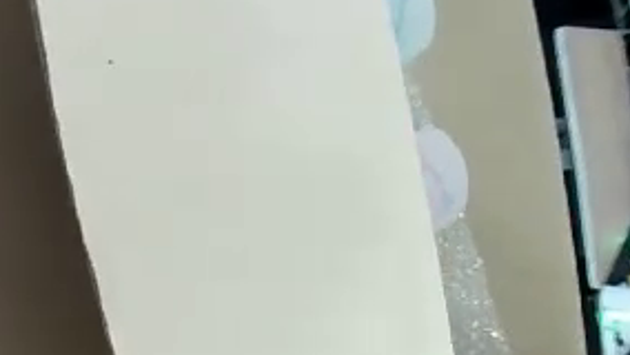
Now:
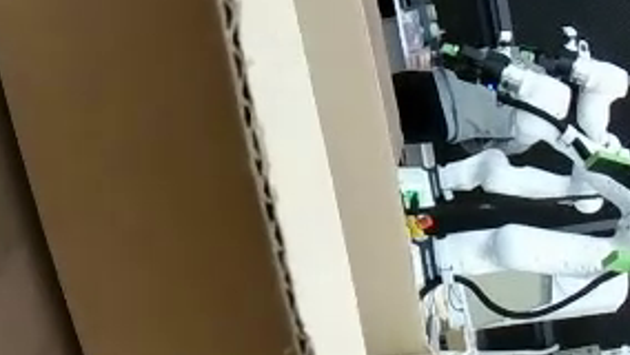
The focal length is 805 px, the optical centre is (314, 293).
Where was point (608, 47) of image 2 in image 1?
out of view
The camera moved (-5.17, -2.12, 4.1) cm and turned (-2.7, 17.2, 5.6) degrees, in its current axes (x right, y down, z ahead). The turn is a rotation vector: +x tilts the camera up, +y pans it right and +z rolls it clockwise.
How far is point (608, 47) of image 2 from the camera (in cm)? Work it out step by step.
Same point in image 1: out of view, so can't triangulate
Depth by eye ≈ 434.1 cm
